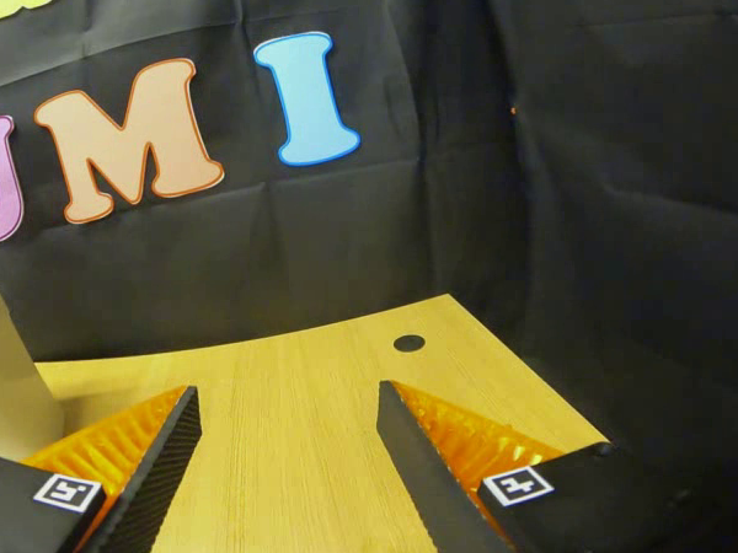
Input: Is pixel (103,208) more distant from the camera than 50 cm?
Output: yes
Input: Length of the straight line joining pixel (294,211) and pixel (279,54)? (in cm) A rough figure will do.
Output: 38 cm
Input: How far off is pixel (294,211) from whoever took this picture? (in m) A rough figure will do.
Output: 0.80 m
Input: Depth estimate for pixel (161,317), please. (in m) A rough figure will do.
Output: 0.79 m
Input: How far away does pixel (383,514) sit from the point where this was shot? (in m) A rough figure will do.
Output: 0.37 m
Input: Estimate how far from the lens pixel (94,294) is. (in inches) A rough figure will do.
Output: 29 in
